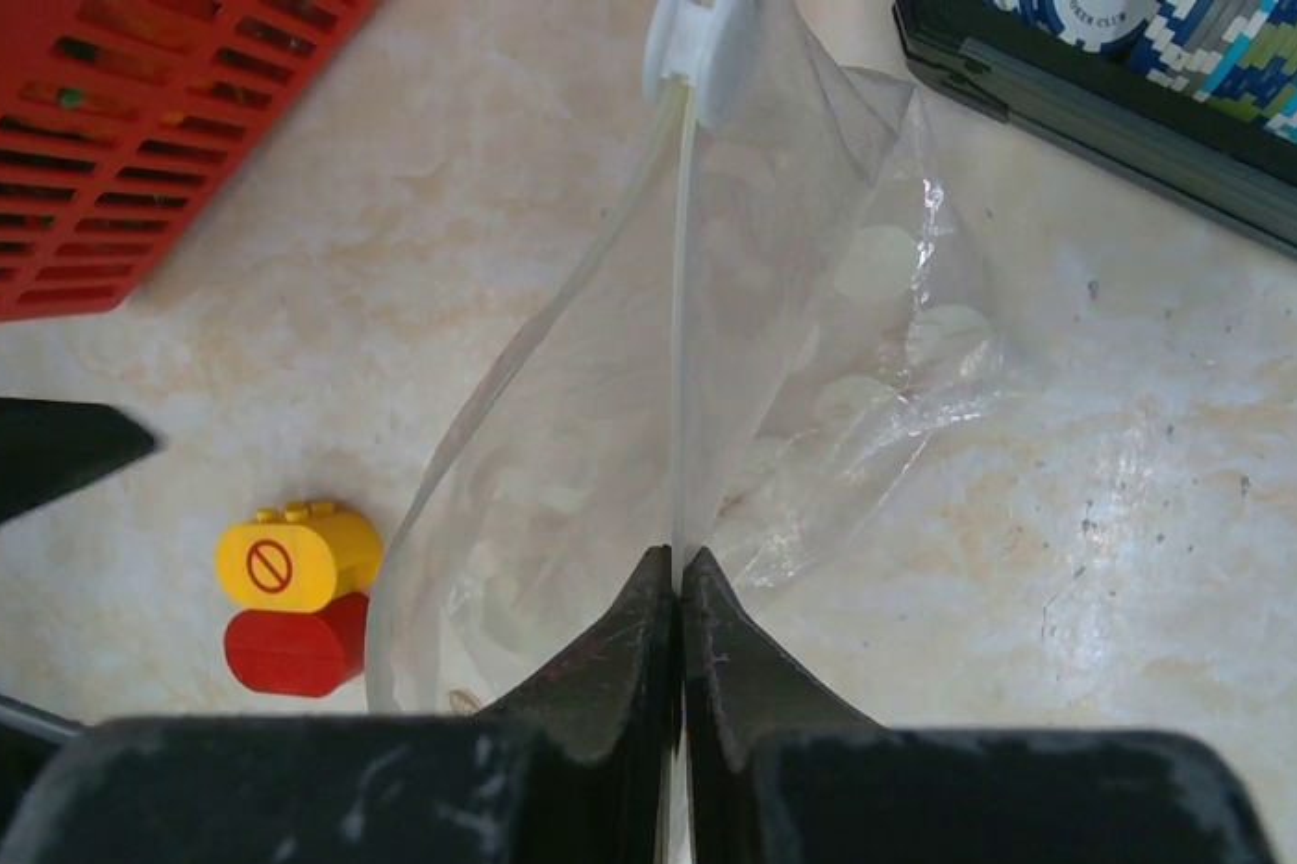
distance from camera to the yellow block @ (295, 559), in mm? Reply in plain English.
In camera coordinates, the yellow block @ (295, 559) has a depth of 338 mm.
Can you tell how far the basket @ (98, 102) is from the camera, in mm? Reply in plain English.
The estimated depth of the basket @ (98, 102) from the camera is 270 mm.
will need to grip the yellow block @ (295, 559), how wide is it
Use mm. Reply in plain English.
The yellow block @ (295, 559) is approximately 46 mm in width.
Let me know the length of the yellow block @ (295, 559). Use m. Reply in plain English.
The length of the yellow block @ (295, 559) is about 0.07 m.
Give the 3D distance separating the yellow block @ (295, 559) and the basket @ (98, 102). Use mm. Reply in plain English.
The segment joining the yellow block @ (295, 559) and the basket @ (98, 102) has a length of 182 mm.
